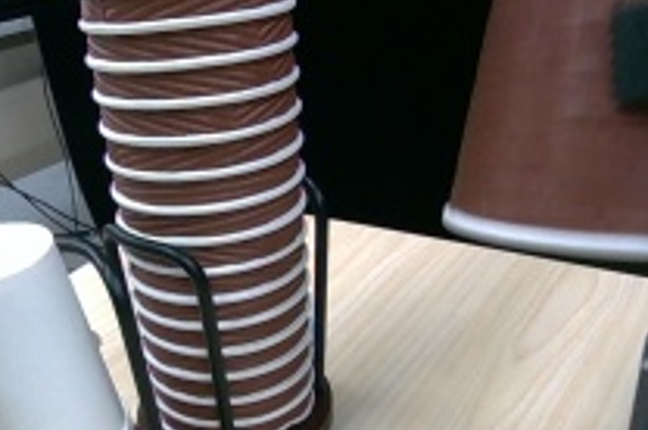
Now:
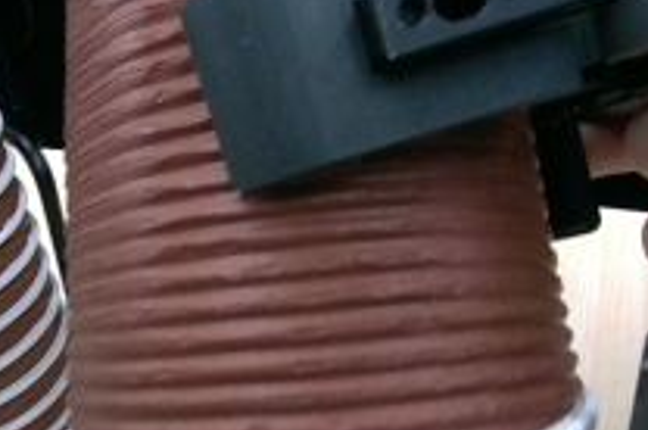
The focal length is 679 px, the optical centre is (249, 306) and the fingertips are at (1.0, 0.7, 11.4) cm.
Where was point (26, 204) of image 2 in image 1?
[305, 231]
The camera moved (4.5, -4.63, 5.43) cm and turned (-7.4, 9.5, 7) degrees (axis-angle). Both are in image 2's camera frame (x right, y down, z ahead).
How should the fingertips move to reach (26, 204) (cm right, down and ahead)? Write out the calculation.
Same point in image 1: (305, 231)
Lens distortion: small
With the camera's turn undone = (305, 231) rotated by (7.4, -9.5, -7) degrees = (177, 141)
Parallax in x = 177 - 26 = 151 px
Pixels from centre = 177 - 249 = -72 px
Depth = (focal length * move right - pixels from centre * move ahead) / parallax = (679 * 4.5 - (-72) * 5.43) / 151 = (3055.5 - (-390.96)) / 151 = 3446.46 / 151 = 22.8 cm
Right of the camera = (x - centre x) * depth / focal length = (26 - 249) * 22.8 / 679 = -7.5 cm
Down from the camera = (y - centre y) * depth / focal length = (204 - 306) * 22.8 / 679 = -3.4 cm
From the fingertips = (right, down, depth) - fingertips = (-7.5, -3.4, 22.8) - (1.0, 0.7, 11.4) = (-8.5, -4.1, 11.4) cm
Is that point where the fingertips would close? no
